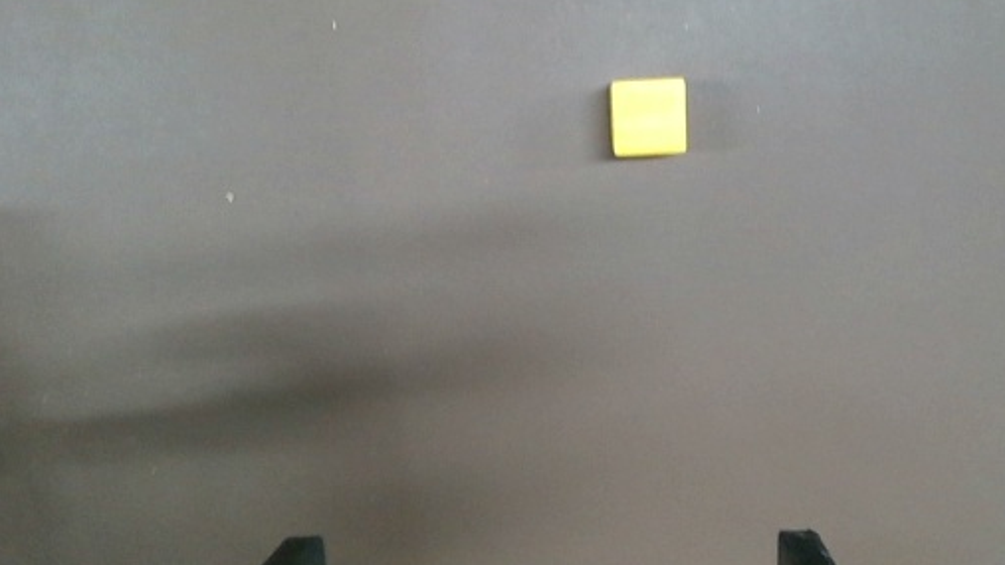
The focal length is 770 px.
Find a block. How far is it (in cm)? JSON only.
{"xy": [649, 106], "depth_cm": 51.9}
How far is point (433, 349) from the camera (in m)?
0.600
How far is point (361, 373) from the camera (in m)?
0.603
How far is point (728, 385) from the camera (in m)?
0.609
